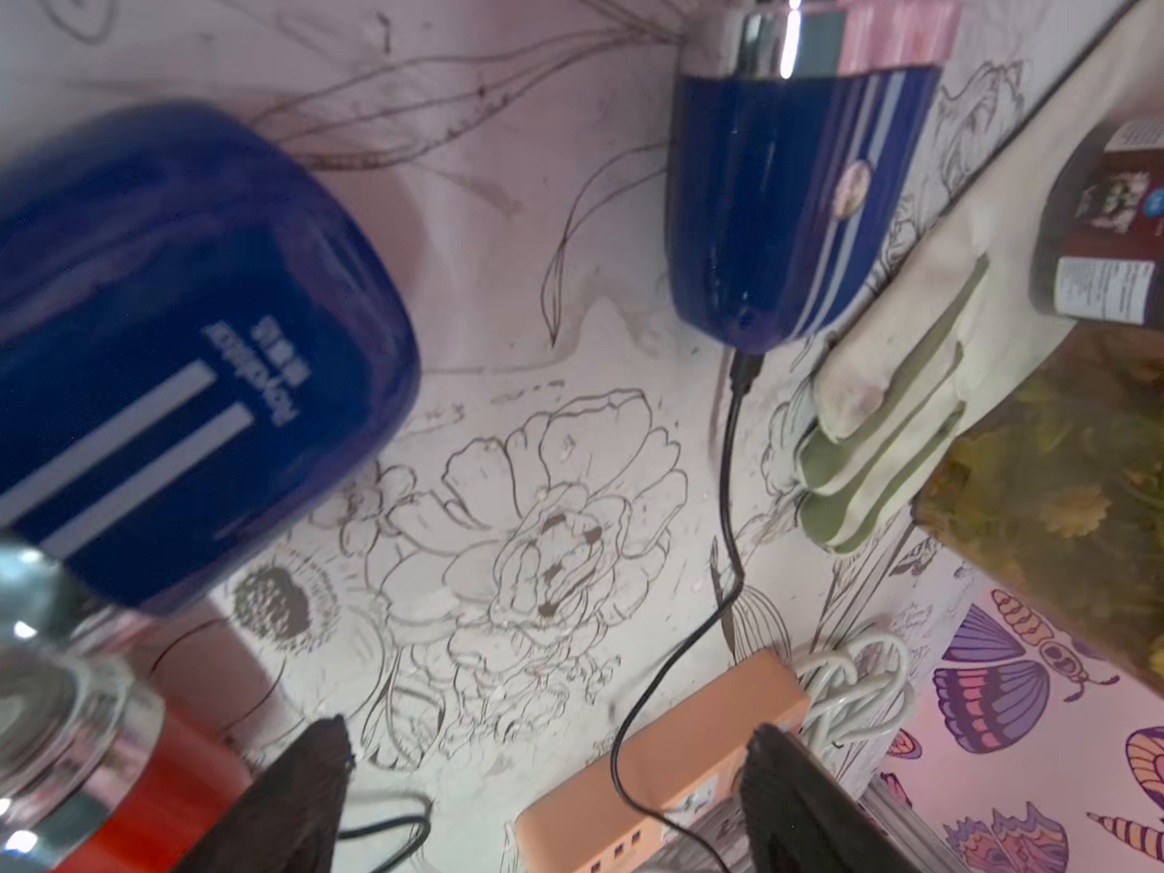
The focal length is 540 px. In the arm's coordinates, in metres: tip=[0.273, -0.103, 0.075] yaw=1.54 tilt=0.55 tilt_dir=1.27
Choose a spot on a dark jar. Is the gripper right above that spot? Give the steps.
Dark jar: at (1150, 222)
Going straight down, the gripper lands at: (427, 534)
Offset right in the picture ≈ 0.248 m
Offset up in the picture ≈ 0.050 m
Picture right, in the arm's axes = (cos(yaw), sin(yaw)) = (cos(1.54), sin(1.54)) = (0.031, 1.000)
Picture up, in the arm's axes = (-sin(yaw), cos(yaw)) = (-1.000, 0.031)
Move = offset right × picture right + offset up × picture up = 0.248 × (0.031, 1.000) + 0.050 × (-1.000, 0.031) = (-0.042, 0.250) m
New position = tip + move = (0.273, -0.103) + (-0.042, 0.250) = (0.231, 0.147) m
Distance to move = √((-0.042)² + 0.250²) = 0.254 m
Lined up (within 0.02 m)? 0.254 ≥ 0.02, so no
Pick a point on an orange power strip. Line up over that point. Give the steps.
Orange power strip: at (670, 768)
Going straight down, the gripper lands at: (427, 534)
Offset right in the picture ≈ 0.086 m
Offset up in the picture ≈ -0.160 m
Picture right, in the arm's axes = (cos(yaw), sin(yaw)) = (cos(1.54), sin(1.54)) = (0.031, 1.000)
Picture up, in the arm's axes = (-sin(yaw), cos(yaw)) = (-1.000, 0.031)
Move = offset right × picture right + offset up × picture up = 0.086 × (0.031, 1.000) + (-0.160) × (-1.000, 0.031) = (0.163, 0.081) m
New position = tip + move = (0.273, -0.103) + (0.163, 0.081) = (0.436, -0.022) m
Distance to move = √(0.163² + 0.081²) = 0.182 m
Lined up already (within 0.02 m)? 0.182 ≥ 0.02, so no
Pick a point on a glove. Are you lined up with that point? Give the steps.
Glove: at (910, 345)
Going straight down, the gripper lands at: (427, 534)
Offset right in the picture ≈ 0.176 m
Offset up in the picture ≈ 0.014 m
Picture right, in the arm's axes = (cos(yaw), sin(yaw)) = (cos(1.54), sin(1.54)) = (0.031, 1.000)
Picture up, in the arm's axes = (-sin(yaw), cos(yaw)) = (-1.000, 0.031)
Move = offset right × picture right + offset up × picture up = 0.176 × (0.031, 1.000) + 0.014 × (-1.000, 0.031) = (-0.009, 0.176) m
New position = tip + move = (0.273, -0.103) + (-0.009, 0.176) = (0.264, 0.073) m
Distance to move = √((-0.009)² + 0.176²) = 0.176 m
Lined up (within 0.02 m)? 0.176 ≥ 0.02, so no
